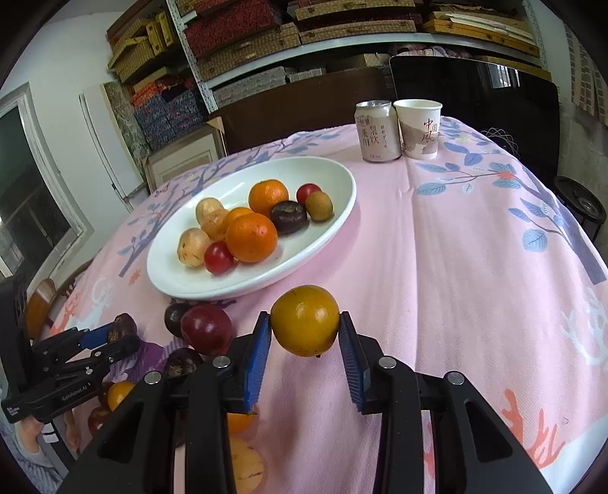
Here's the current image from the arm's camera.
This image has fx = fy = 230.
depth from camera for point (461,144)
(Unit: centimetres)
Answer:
28.6
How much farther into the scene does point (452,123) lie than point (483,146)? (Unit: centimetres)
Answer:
10.3
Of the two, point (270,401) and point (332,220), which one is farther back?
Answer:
point (332,220)
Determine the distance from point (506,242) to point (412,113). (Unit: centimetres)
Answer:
21.1
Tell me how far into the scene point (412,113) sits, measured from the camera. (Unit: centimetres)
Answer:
24.6
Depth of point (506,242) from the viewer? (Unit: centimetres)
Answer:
14.3
